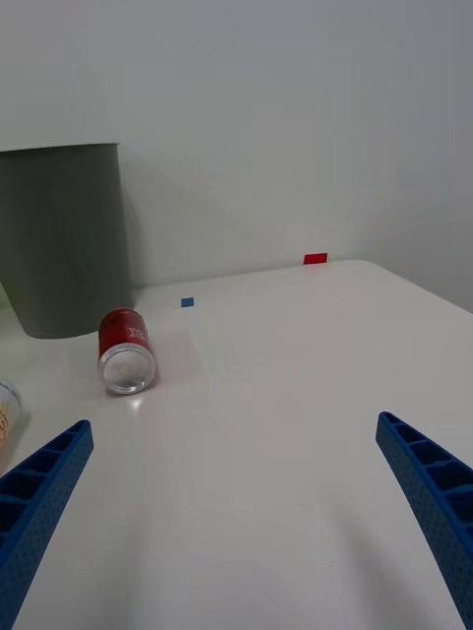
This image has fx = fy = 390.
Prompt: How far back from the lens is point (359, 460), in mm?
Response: 266 mm.

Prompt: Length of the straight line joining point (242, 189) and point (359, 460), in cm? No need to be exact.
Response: 49 cm.

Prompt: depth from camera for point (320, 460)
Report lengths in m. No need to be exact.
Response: 0.27 m.

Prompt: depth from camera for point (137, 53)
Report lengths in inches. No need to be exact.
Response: 21 in.

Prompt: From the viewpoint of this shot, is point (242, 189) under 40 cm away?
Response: No.

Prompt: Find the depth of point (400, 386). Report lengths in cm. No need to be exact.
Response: 34 cm.

